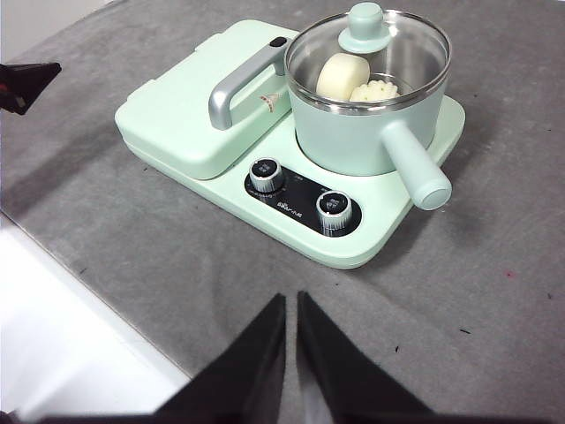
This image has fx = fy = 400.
Prompt: If I'm looking through this camera, how far away is the smooth bun at (342, 75)? I need it in inches. Tell me briefly.
Response: Roughly 16.1 inches from the viewpoint.

Prompt: camera to point (442, 252) distance pls
I need it in inches. Tell me briefly.
Response: It's 16.0 inches away.

Prompt: Please estimate how far the small steamer at (365, 106) lies from point (410, 147). I need it in inches. Tell me briefly.
Response: Straight line: 2.0 inches.

Prompt: Next, the distance between the smooth bun at (342, 75) and point (5, 74). I need it in inches. Tell me briefly.
Response: The distance is about 14.3 inches.

Prompt: Determine whether point (410, 147) or point (143, 204) is closer to the camera. Tell me briefly.
Response: Point (410, 147) is closest.

Prompt: Compute the depth of point (546, 276) in camera coordinates. I need it in inches. Tell me briefly.
Response: The camera is 14.8 inches from point (546, 276).

Prompt: For the small steamer at (365, 106) and point (5, 74), whose distance to the camera is larger? Tell me briefly.
Response: My answer is point (5, 74).

